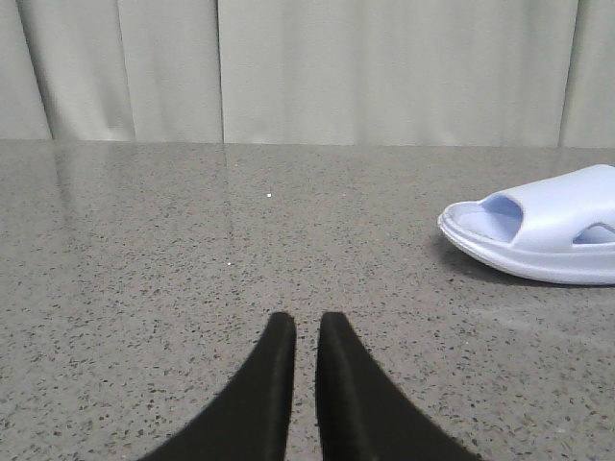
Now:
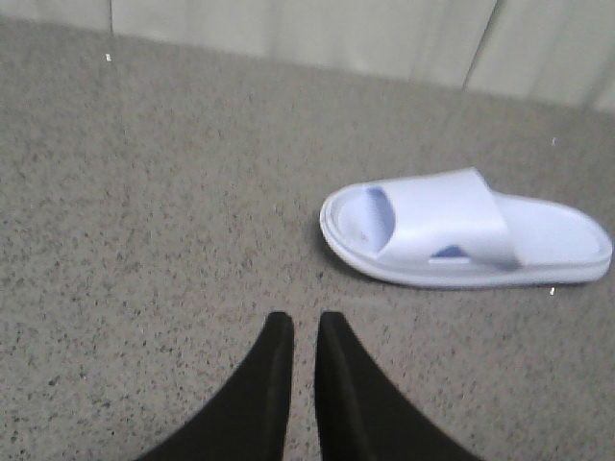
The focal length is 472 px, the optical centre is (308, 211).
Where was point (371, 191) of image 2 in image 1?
[488, 204]
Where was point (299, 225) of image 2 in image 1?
[417, 245]
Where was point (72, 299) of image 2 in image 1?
[204, 303]
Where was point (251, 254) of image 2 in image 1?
[372, 266]
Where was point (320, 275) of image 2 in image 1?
[450, 280]
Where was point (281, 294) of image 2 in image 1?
[410, 295]
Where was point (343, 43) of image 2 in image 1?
[428, 122]
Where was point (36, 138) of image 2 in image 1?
[167, 204]
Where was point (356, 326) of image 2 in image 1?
[505, 317]
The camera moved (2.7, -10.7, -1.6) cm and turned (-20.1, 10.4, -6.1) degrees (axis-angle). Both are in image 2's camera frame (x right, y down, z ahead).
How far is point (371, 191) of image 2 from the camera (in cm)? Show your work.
Same point in image 1: (488, 204)
Lens distortion: small
Corrected for the turn = (488, 204) rotated by (20.1, -10.4, 6.1) degrees = (411, 51)
Disparity in y = 51 - 191 = -140 px
Pixels from centre = 51 - 211 = -160 px
Depth = (focal length * move down - pixels from centre * move ahead) / disparity = (472 * (-10.7) - (-160) * (-1.6)) / (-140) = (-5050.4 - 256) / (-140) = -5306.4 / (-140) = 37.9 cm
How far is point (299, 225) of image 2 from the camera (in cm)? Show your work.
Same point in image 1: (417, 245)
Lens distortion: small
Corrected for the turn = (417, 245) rotated by (20.1, -10.4, 6.1) degrees = (336, 84)
Disparity in y = 84 - 225 = -141 px
Pixels from centre = 84 - 211 = -127 px
Depth = (focal length * move down - pixels from centre * move ahead) / disparity = (472 * (-10.7) - (-127) * (-1.6)) / (-141) = (-5050.4 - 203.2) / (-141) = -5253.6 / (-141) = 37.3 cm
